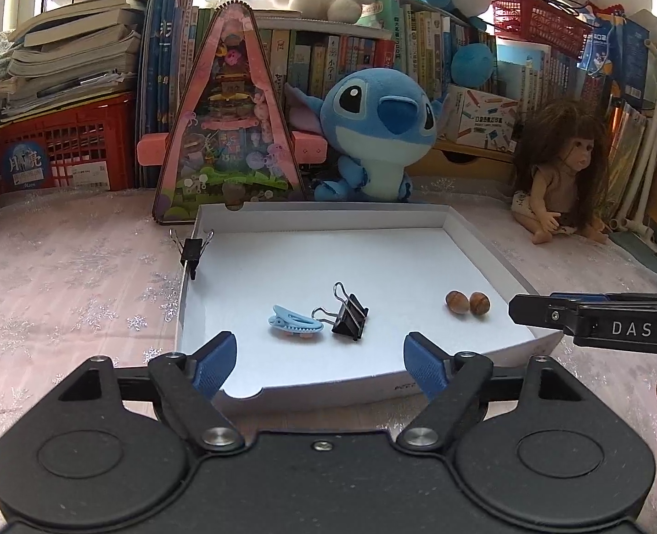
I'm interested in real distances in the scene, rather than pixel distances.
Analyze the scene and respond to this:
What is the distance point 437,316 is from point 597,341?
0.528 ft

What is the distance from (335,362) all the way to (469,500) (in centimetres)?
19.5

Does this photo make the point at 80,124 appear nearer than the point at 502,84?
Yes

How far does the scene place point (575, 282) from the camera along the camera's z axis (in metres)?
0.36

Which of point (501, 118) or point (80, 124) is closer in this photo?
point (80, 124)

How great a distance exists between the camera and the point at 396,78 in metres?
0.35

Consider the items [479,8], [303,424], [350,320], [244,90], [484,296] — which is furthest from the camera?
[479,8]

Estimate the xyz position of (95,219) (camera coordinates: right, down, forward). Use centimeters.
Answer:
(-28.1, -5.5, 34.2)

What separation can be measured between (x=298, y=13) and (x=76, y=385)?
496mm

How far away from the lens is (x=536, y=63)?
0.46 metres

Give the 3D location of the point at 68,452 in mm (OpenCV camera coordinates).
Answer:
(-49, 36, 44)

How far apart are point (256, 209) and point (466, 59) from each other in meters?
0.41

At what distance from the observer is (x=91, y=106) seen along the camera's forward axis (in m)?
0.33

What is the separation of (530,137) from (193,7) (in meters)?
0.53

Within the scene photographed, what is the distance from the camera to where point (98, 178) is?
0.39m

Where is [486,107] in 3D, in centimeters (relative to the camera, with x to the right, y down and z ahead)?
(26.3, -26.0, 47.8)

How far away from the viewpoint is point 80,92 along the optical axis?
301 mm

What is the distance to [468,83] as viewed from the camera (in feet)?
1.53

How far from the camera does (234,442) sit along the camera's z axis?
2.32 inches

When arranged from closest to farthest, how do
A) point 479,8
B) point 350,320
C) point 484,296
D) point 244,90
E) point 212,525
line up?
1. point 212,525
2. point 350,320
3. point 484,296
4. point 244,90
5. point 479,8

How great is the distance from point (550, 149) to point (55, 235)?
2.275ft

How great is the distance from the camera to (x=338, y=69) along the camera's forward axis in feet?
1.45

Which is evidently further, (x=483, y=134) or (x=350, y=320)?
(x=483, y=134)
